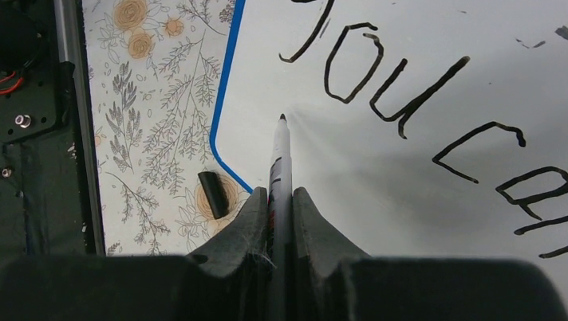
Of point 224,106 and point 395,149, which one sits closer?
point 395,149

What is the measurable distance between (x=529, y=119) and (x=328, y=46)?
0.087 m

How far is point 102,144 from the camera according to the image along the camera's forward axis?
0.330 meters

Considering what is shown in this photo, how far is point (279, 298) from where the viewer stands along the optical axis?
88 mm

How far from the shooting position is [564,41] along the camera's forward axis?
0.107m

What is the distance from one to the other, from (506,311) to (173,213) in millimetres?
298

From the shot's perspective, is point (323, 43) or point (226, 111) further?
point (226, 111)

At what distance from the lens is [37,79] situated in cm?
34.7

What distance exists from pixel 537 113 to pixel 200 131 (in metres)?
0.251

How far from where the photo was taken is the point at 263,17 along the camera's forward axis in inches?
6.88

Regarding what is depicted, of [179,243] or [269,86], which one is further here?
[179,243]

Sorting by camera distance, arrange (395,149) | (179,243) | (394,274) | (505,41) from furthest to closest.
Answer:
(179,243) → (395,149) → (505,41) → (394,274)

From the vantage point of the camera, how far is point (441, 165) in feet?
0.513

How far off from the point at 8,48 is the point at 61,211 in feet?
0.544

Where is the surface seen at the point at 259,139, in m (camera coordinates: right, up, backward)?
(-0.016, 0.014, -0.228)

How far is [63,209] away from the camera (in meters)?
0.326

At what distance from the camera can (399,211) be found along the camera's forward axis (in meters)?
0.183

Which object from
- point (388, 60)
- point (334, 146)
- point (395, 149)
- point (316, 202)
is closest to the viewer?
point (388, 60)

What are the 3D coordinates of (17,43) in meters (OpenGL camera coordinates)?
(-0.260, 0.114, -0.329)

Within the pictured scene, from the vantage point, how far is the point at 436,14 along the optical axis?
0.126 m

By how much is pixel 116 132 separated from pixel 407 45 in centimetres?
28.5

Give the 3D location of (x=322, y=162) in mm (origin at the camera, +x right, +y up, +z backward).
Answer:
(22, -1, -200)

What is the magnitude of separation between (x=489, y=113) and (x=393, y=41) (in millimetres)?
47
